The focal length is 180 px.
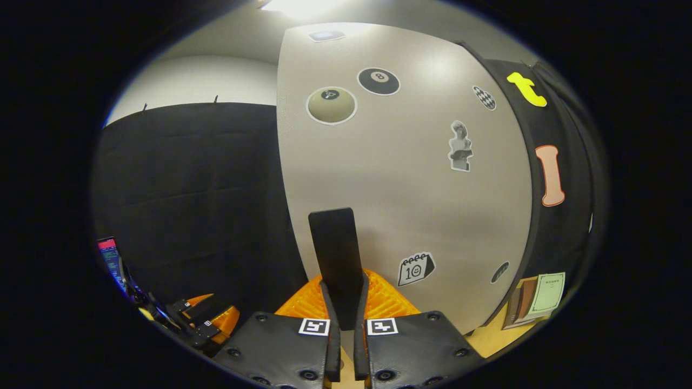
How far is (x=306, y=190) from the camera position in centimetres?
14.0

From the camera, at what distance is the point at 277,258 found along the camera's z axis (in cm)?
107.0

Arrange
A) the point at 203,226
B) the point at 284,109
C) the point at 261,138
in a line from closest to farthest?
the point at 284,109
the point at 203,226
the point at 261,138

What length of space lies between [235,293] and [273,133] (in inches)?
50.18

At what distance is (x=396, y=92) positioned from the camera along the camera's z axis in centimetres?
13.9

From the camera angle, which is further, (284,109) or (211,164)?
(211,164)

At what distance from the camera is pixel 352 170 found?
14.2 centimetres

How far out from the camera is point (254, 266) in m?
0.929

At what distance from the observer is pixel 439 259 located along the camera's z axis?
0.145 metres

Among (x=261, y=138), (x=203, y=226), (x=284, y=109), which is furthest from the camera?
(x=261, y=138)

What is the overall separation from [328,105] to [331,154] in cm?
5.7

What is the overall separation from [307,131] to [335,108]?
0.120 feet

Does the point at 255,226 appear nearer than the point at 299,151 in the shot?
No

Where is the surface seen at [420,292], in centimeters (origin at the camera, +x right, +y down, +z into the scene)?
(7.8, 11.3, 14.7)

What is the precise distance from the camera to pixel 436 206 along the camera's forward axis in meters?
0.144

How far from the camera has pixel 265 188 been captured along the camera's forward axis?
114.3cm

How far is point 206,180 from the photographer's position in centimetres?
88.6

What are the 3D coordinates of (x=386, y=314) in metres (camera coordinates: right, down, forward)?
(0.021, 0.071, 0.072)

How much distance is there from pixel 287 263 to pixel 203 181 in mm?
887

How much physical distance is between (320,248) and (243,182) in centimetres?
125.0

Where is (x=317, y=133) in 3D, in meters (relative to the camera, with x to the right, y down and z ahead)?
(-0.026, -0.065, 0.140)

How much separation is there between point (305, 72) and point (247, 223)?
1.148 m
